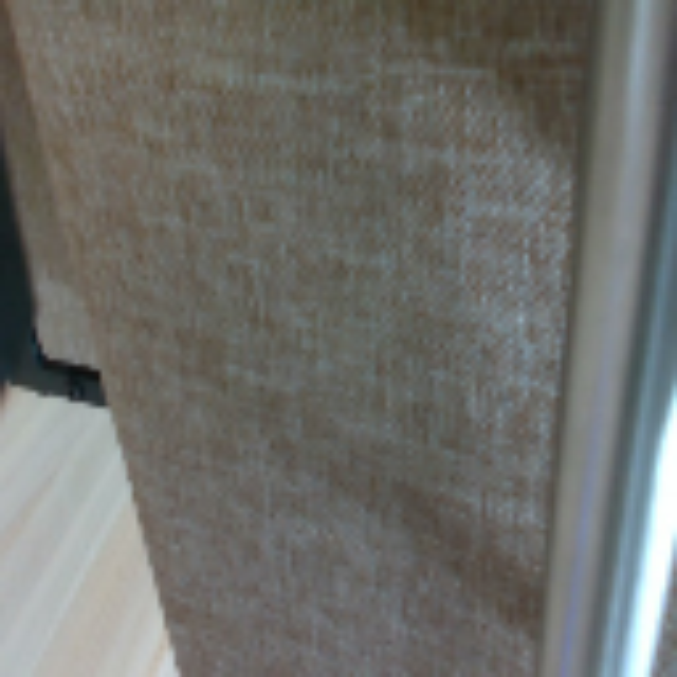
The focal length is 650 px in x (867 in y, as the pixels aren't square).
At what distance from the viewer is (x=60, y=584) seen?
459mm

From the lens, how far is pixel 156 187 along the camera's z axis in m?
0.115

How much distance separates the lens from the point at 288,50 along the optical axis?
9.5 centimetres

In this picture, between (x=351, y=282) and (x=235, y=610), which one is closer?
(x=351, y=282)

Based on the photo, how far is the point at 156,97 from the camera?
0.107 meters

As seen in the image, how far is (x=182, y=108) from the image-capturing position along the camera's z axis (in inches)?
4.18

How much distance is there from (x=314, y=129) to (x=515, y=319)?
0.037 m

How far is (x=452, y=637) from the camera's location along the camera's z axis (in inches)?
5.03

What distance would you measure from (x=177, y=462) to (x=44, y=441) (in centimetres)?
35.2

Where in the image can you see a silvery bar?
[616,346]

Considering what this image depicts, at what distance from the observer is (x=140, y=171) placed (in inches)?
4.52

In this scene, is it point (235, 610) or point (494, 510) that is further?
point (235, 610)

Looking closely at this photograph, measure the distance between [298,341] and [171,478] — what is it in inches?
1.92

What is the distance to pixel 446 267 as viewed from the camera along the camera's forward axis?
0.097 metres

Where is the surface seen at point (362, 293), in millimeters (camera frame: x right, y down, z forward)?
(4, -5, 105)

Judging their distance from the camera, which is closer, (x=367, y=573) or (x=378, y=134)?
(x=378, y=134)

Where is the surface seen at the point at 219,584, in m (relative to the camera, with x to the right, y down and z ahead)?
(-0.028, 0.044, 0.154)
